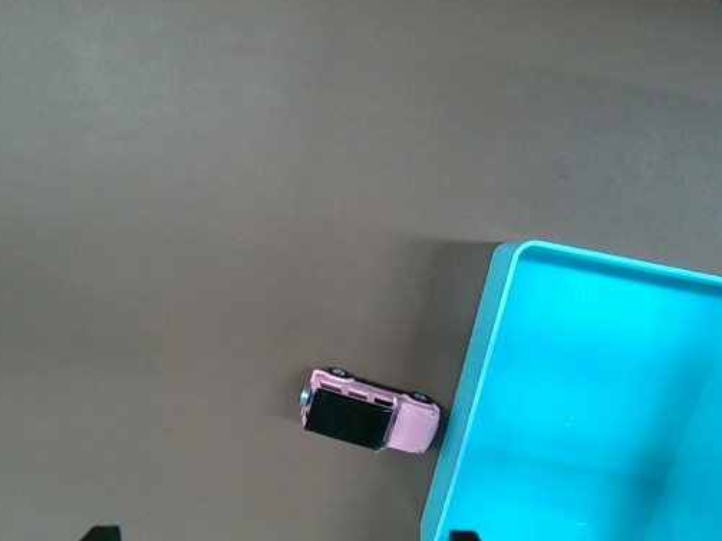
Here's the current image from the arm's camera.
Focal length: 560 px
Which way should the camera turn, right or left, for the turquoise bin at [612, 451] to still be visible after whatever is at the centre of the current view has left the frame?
Right

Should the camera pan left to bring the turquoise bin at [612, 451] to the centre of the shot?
No

